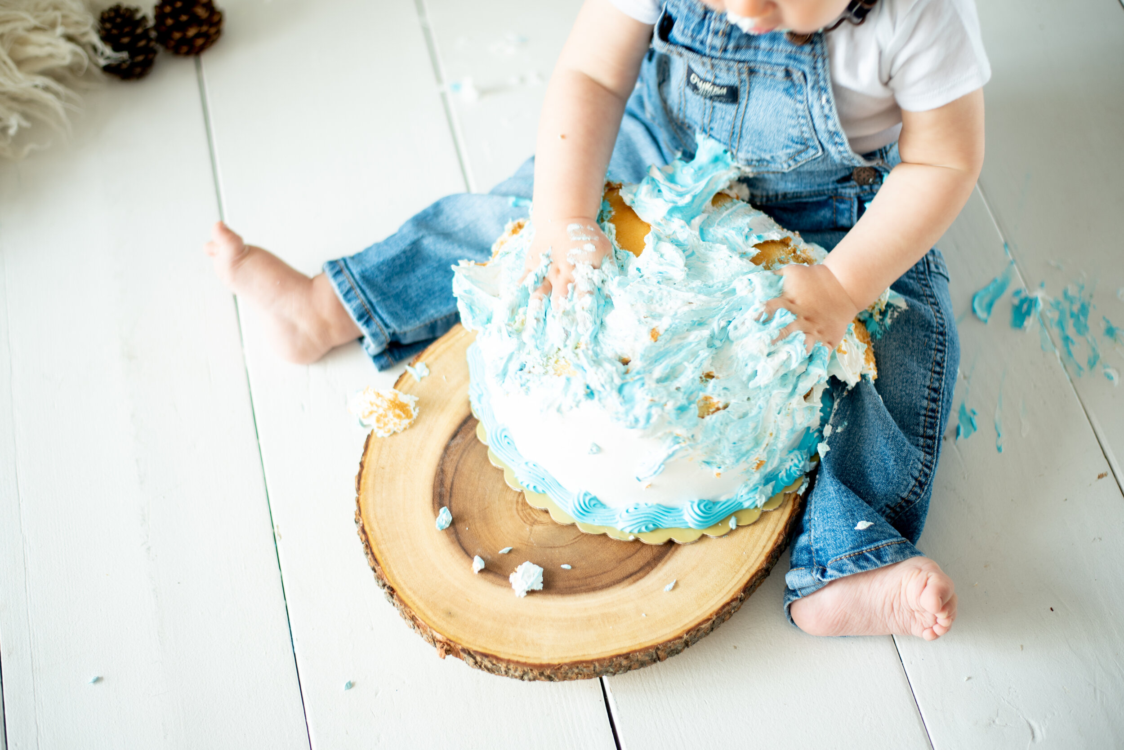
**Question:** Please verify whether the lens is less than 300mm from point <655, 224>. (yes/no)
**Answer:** No.

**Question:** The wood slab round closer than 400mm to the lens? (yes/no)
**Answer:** No.

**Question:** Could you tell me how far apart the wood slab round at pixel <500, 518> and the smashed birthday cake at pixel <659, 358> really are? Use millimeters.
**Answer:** 172mm.

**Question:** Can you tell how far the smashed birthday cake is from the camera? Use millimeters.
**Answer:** 667mm.

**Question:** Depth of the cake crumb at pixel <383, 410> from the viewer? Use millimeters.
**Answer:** 790mm.

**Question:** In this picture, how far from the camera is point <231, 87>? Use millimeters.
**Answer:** 1040mm.

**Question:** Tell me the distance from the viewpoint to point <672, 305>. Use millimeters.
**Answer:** 675mm.

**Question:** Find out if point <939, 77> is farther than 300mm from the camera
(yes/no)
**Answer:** Yes.

